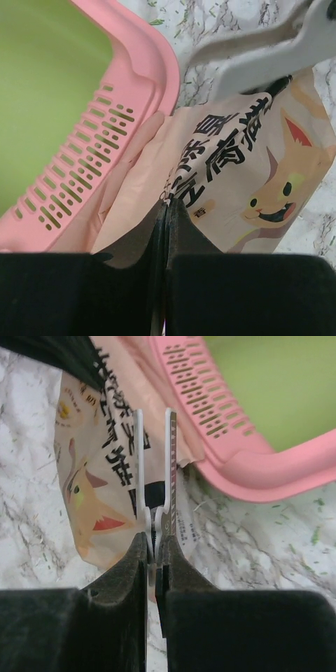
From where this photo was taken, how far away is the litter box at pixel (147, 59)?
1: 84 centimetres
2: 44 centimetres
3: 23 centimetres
3: 23 centimetres
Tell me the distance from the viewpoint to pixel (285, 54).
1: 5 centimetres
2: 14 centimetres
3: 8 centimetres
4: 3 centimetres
2: 14 centimetres
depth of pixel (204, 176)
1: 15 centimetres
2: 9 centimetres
1: 15 centimetres
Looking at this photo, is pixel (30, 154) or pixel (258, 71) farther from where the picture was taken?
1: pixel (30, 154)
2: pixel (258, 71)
1: pixel (30, 154)
